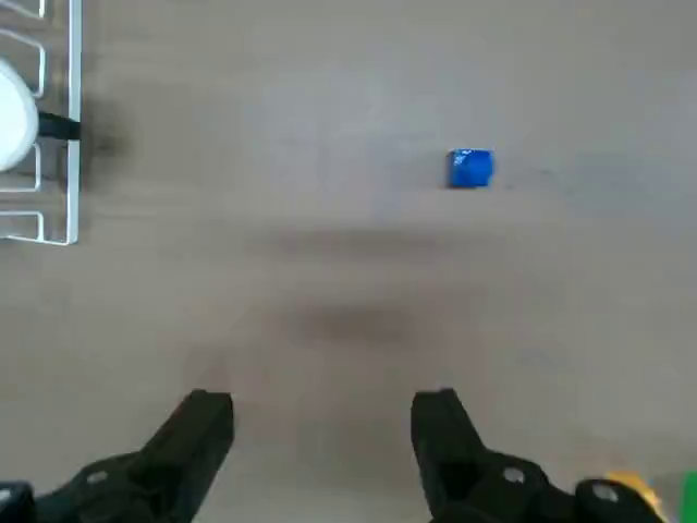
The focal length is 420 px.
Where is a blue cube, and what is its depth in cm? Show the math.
Location: (471, 166)
Edges: (448, 168), (493, 168)
Apparent size = 493 - 448 = 45 px
Real size ≈ 4.0 cm
Distance = focal length * real size / apparent size = 420 * 4.0 / 45 = 37.3 cm
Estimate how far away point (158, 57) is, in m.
0.382
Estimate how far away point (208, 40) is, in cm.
37.9
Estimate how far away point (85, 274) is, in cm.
42.3
